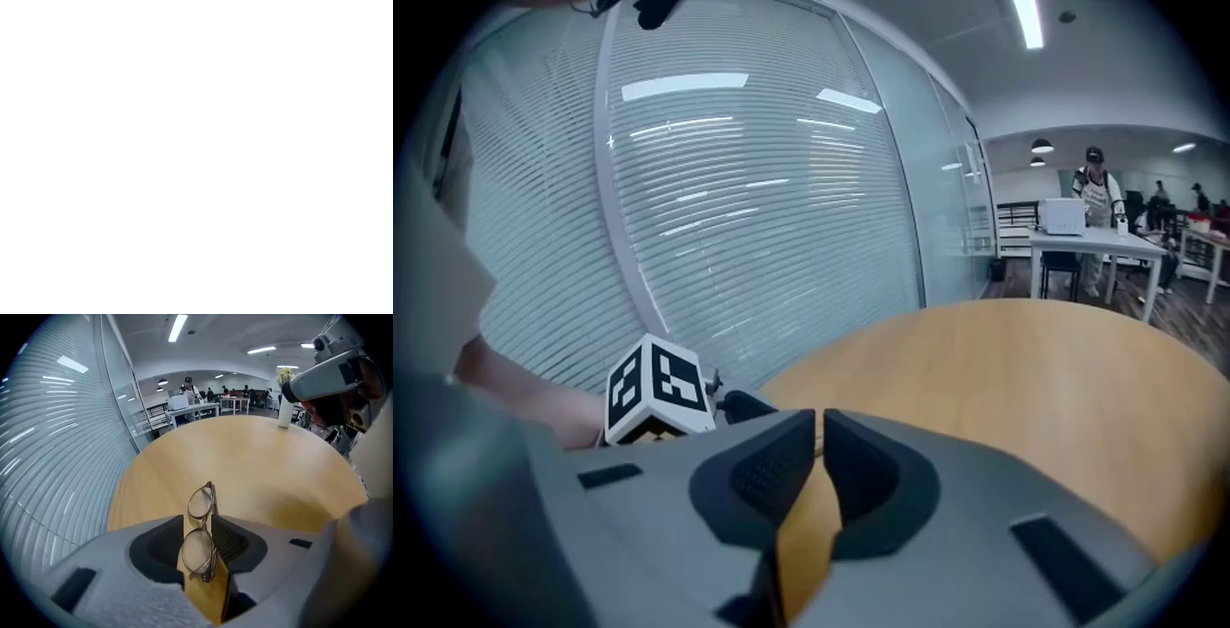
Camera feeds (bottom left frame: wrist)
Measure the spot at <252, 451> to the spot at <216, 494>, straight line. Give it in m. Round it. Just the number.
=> 0.20
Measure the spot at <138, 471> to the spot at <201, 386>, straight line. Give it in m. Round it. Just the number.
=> 5.51
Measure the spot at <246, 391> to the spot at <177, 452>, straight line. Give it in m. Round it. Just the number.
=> 6.17
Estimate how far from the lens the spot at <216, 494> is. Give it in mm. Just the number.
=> 171
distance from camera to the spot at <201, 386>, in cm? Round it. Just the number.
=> 373
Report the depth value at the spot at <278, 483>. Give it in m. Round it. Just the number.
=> 0.16
